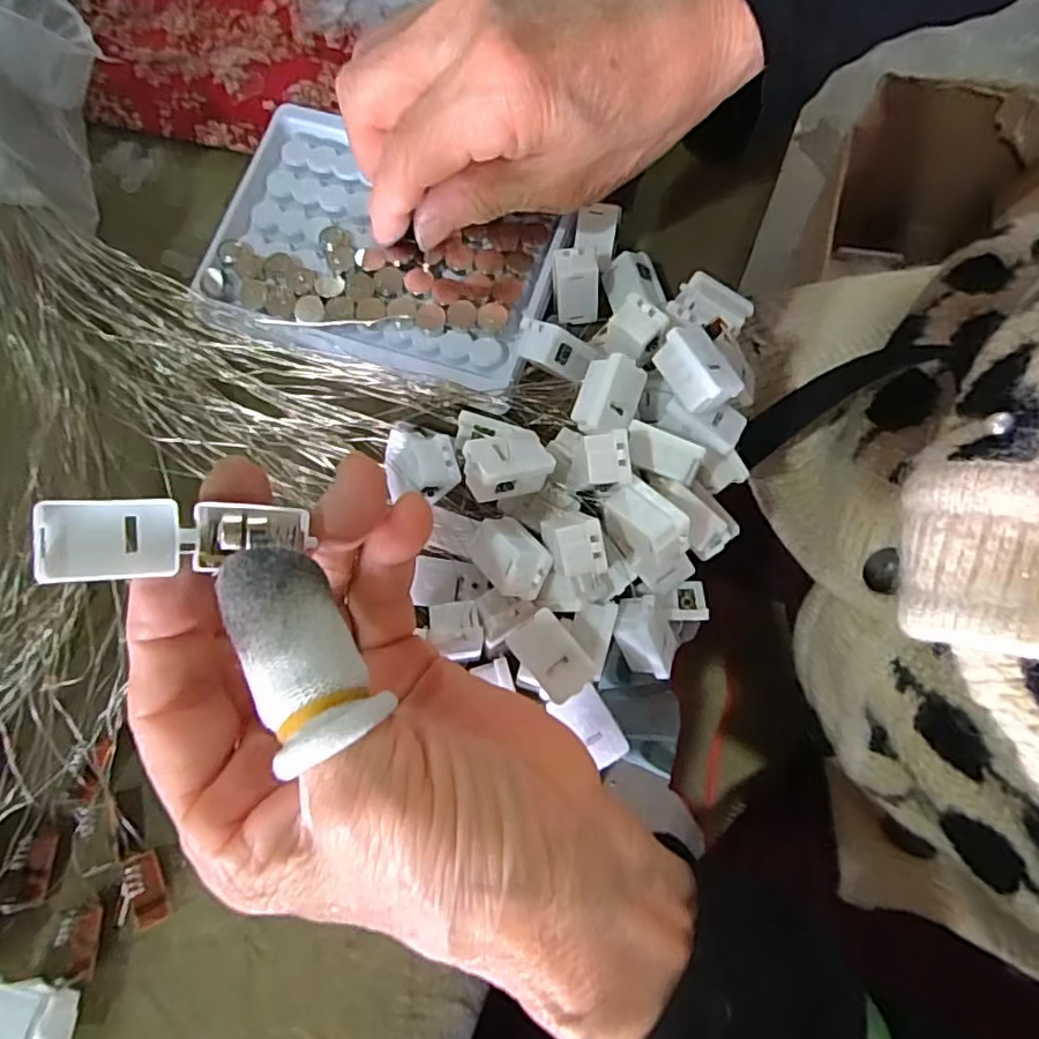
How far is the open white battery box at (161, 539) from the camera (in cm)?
14.8
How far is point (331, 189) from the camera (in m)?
0.248
